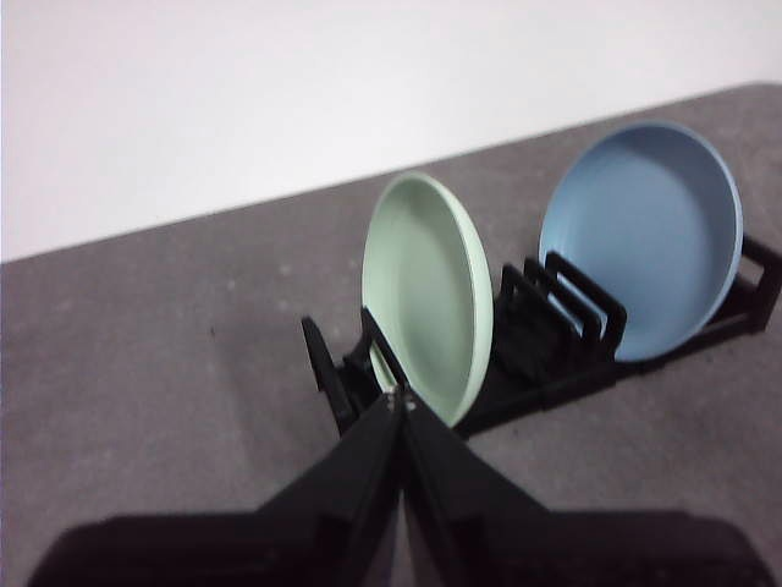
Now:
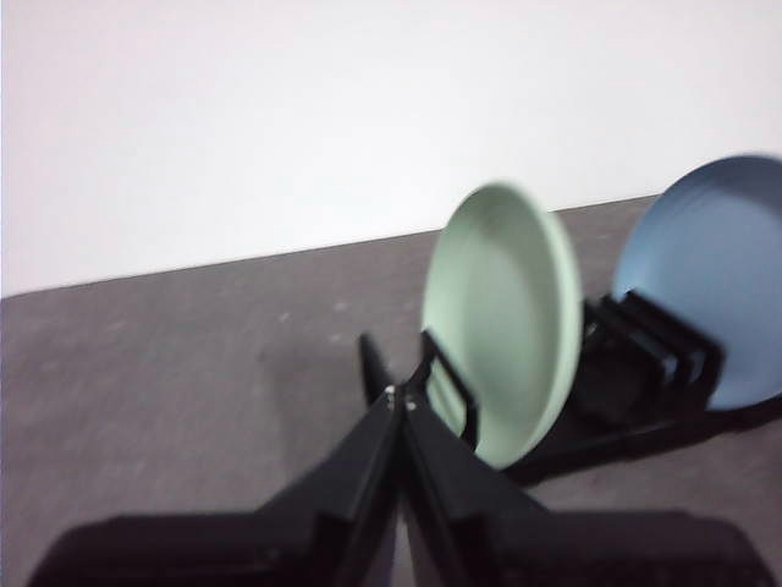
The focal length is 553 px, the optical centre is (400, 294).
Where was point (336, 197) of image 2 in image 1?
[272, 150]
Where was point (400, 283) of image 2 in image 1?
[342, 239]
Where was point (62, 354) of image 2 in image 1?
[16, 341]
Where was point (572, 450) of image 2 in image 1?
[496, 410]
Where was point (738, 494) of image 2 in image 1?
[635, 436]
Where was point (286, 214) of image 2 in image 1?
[222, 171]
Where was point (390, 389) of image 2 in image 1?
on the gripper
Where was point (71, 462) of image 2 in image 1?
[43, 456]
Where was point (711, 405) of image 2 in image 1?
[616, 357]
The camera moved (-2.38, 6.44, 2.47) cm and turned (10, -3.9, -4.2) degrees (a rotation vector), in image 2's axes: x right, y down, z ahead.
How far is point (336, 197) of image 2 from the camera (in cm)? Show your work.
Match in image 1: (272, 150)
Lens distortion: small
Corrected for the turn = (272, 150) rotated by (-10, 3.9, 4.2) degrees = (321, 243)
Disparity in y = 243 - 197 = 46 px
Pixels from centre = 243 - 294 = -51 px
Depth = (focal length * move down - pixels from centre * move ahead) / disparity = (553 * 6.44 - (-51) * 2.47) / 46 = (3561.32 - (-125.97)) / 46 = 3687.29 / 46 = 80.2 cm
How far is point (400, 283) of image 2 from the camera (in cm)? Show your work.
Match in image 1: (342, 239)
Lens distortion: small
Corrected for the turn = (342, 239) rotated by (-10, 3.9, 4.2) degrees = (381, 333)
Disparity in y = 333 - 283 = 50 px
Pixels from centre = 333 - 294 = 39 px
Depth = (focal length * move down - pixels from centre * move ahead) / disparity = (553 * 6.44 - 39 * 2.47) / 50 = (3561.32 - 96.33) / 50 = 3464.99 / 50 = 69.3 cm
